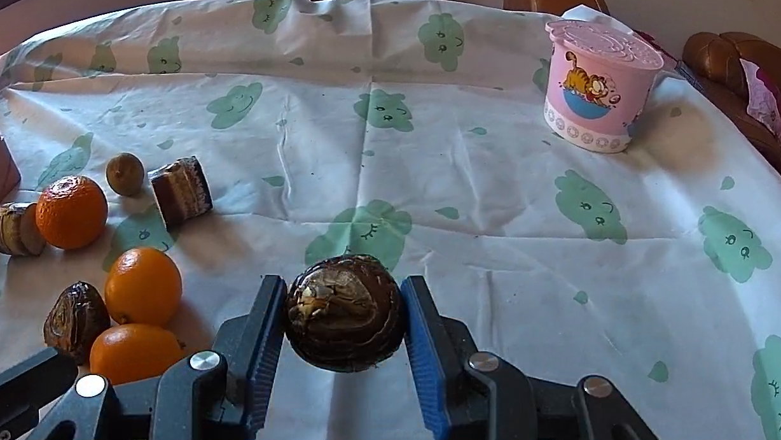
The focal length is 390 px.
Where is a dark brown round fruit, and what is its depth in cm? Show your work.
Location: (344, 316)
Edges: (285, 332), (401, 298)
Size in pixels = √((401 − 285)² + (332 − 298)²) = 121 px
True size ≈ 3.4 cm
Distance from the camera = focal length × true size / size in pixels = 390 × 3.4 / 121 = 11.0 cm
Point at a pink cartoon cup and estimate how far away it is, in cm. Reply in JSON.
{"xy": [602, 72], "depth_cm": 22.6}
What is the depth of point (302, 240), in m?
0.199
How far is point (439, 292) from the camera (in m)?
0.171
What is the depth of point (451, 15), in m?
0.354
